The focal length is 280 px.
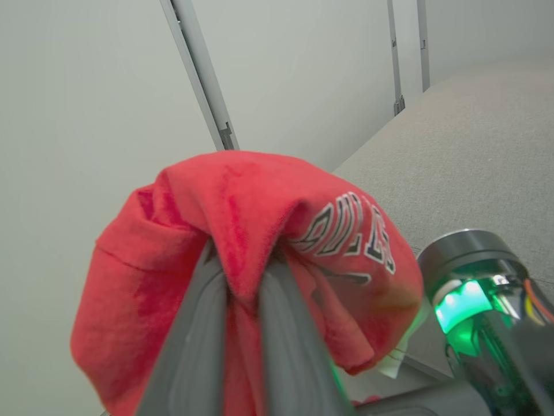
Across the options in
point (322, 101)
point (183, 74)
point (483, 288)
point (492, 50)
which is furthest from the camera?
point (492, 50)

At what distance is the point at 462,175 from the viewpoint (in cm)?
47.1

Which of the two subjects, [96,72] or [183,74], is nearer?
[96,72]

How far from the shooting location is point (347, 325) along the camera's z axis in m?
0.100

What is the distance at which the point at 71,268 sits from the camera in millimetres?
503

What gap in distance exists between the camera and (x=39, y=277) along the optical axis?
1.523 ft

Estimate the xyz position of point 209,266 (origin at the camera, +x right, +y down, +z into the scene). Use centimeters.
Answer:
(-1.8, 1.6, 7.6)

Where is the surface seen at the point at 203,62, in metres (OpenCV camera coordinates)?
(-0.175, -0.353, 0.651)

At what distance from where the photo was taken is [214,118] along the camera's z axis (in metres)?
0.707

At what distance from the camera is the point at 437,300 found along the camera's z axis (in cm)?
13.1

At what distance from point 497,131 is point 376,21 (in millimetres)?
957

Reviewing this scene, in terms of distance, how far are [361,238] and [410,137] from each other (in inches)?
24.97

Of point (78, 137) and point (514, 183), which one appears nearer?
point (514, 183)

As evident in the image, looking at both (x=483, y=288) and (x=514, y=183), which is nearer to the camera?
(x=483, y=288)

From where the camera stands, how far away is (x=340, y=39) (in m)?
1.047

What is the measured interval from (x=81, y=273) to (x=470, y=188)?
2.282ft

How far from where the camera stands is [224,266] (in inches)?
2.85

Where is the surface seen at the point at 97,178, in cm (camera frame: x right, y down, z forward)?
(-35.0, -5.8, 51.4)

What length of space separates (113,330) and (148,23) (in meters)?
0.644

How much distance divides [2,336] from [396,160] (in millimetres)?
796

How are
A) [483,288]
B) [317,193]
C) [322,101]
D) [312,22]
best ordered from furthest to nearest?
[322,101] > [312,22] > [483,288] > [317,193]

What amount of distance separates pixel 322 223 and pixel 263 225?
0.019 m

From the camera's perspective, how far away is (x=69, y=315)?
510mm
